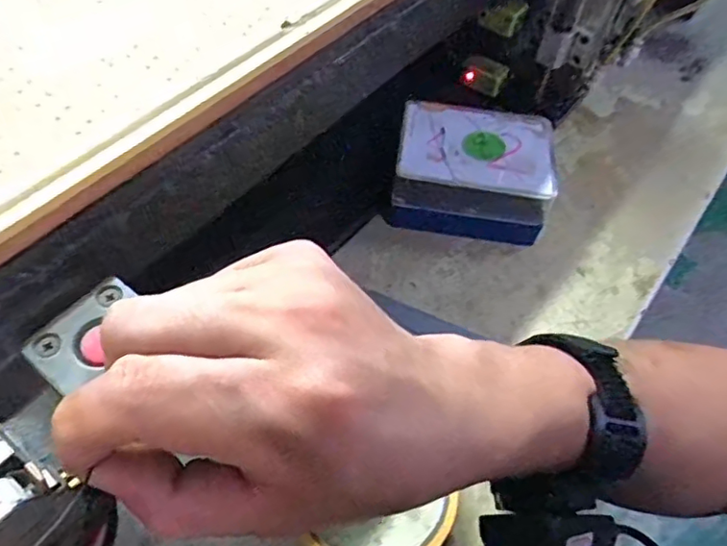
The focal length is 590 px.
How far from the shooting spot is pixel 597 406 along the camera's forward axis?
0.252 meters

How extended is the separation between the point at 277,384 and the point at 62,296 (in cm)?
10.7

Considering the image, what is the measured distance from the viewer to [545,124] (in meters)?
0.429

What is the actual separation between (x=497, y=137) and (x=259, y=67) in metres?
0.219

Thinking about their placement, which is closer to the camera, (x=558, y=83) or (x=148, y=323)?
(x=148, y=323)

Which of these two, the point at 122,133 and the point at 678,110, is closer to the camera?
the point at 122,133

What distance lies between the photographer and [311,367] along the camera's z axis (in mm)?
155

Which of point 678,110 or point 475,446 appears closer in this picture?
point 475,446

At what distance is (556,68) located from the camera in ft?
1.423

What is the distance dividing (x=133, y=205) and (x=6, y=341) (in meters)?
0.066

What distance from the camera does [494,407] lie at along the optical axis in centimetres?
22.2

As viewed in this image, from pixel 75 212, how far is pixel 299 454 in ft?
0.402

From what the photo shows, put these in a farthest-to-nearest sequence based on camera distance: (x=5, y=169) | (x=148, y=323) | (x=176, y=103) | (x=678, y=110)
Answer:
1. (x=678, y=110)
2. (x=176, y=103)
3. (x=5, y=169)
4. (x=148, y=323)

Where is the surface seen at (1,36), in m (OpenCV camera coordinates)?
(-0.157, -0.103, 0.247)

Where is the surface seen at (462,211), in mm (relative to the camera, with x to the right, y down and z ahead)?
(67, -42, 405)

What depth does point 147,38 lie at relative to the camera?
0.249m

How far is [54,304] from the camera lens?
8.12 inches

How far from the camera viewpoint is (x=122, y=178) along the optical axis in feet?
0.702

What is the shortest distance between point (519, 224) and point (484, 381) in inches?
8.07

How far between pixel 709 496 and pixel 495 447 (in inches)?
6.43

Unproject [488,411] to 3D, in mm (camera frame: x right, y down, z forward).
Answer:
(46, 51, 219)

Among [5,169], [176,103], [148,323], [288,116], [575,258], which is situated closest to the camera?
[148,323]

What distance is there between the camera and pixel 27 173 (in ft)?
0.651
